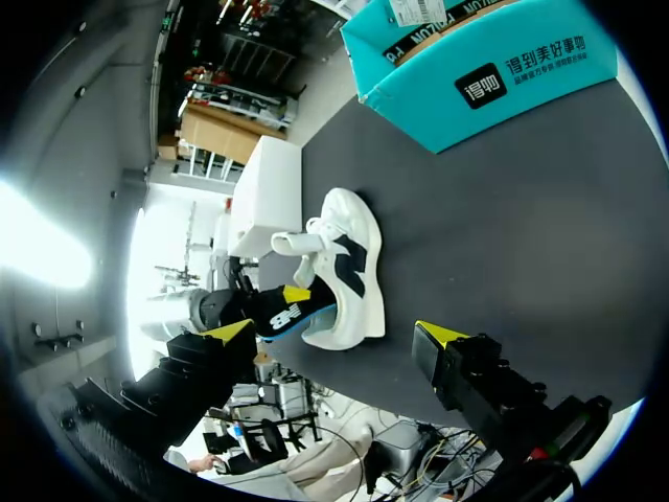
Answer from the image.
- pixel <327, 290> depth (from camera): 13.4 in
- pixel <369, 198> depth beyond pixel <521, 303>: 8.9 in
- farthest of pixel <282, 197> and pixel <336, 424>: pixel <336, 424>
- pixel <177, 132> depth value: 121.1 in
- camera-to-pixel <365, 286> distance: 13.6 in
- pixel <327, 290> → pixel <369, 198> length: 7.4 in
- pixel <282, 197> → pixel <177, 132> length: 173.3 in
